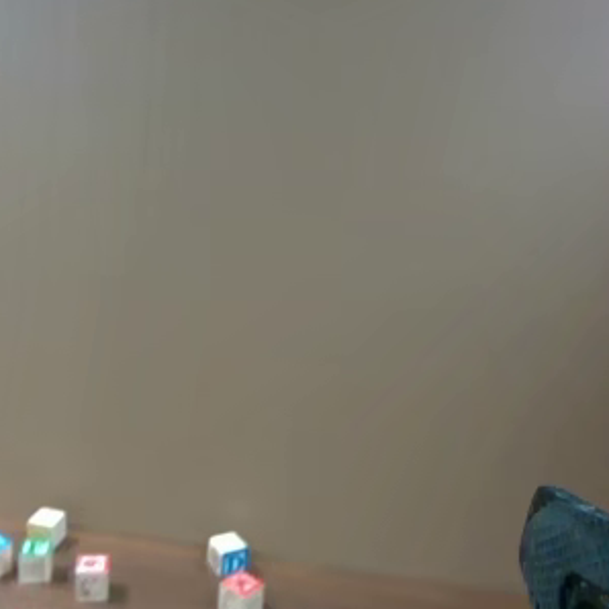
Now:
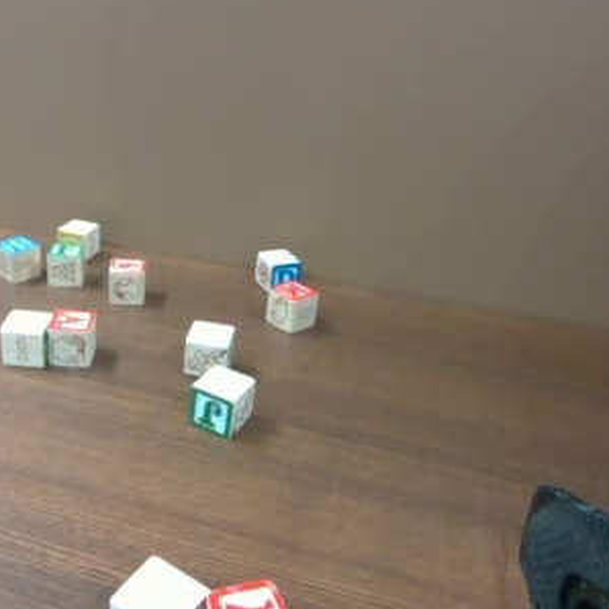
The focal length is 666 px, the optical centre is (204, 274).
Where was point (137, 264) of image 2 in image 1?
[101, 561]
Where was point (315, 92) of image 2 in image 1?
[251, 398]
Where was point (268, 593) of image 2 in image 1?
out of view
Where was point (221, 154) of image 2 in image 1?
[174, 448]
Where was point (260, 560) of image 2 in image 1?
out of view
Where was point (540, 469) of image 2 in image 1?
out of view
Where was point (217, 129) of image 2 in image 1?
[170, 427]
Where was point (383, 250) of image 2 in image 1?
[320, 529]
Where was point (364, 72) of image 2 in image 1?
[290, 382]
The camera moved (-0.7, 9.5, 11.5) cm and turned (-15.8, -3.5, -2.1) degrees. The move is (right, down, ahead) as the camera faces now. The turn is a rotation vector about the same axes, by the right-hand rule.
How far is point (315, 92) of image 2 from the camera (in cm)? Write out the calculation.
In image 1: (251, 398)
Lens distortion: small
With the camera's turn undone = (251, 398) rotated by (15.8, 3.5, 2.1) degrees = (290, 215)
Disparity in y = 215 − 92 = 123 px
Pixels from centre = 215 − 274 = -59 px
Depth = (focal length × move down − pixels from centre × move ahead) / disparity = (666 × 9.5 − (-59) × 11.5) / 123 = (6327 − (-678.5)) / 123 = 7005.5 / 123 = 57.0 cm
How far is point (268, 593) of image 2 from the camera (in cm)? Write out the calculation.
In image 1: out of view, so can't triangulate
Estimated depth ≈ 27.2 cm
